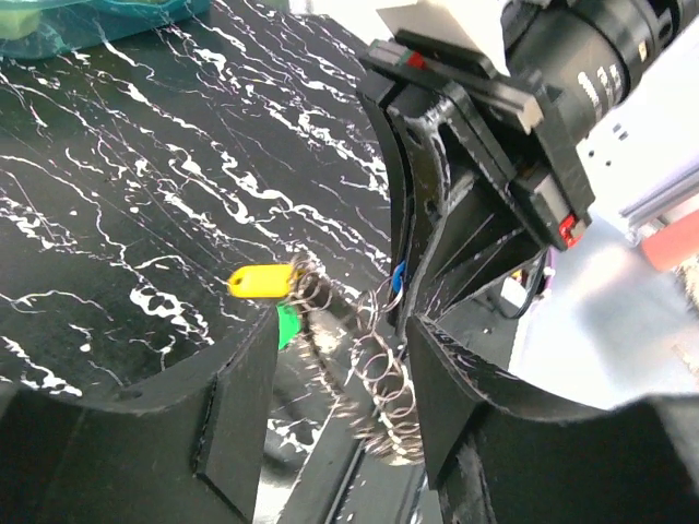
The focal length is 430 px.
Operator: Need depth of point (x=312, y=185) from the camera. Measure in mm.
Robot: ~503 millimetres
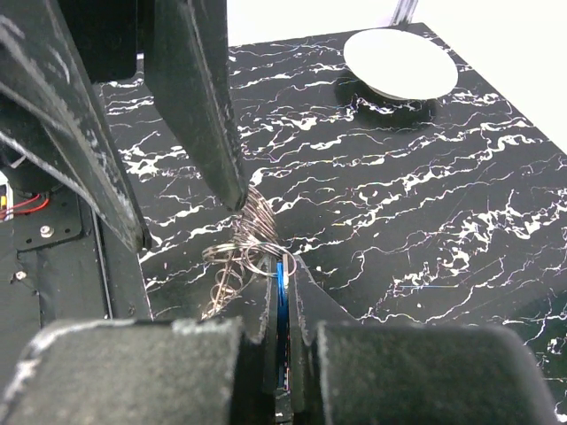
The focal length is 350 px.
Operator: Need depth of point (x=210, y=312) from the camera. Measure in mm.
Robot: ~86 millimetres
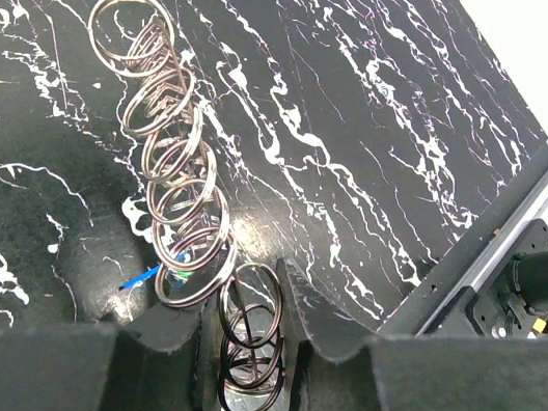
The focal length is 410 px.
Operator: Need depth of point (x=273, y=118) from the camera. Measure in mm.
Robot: ~366 millimetres
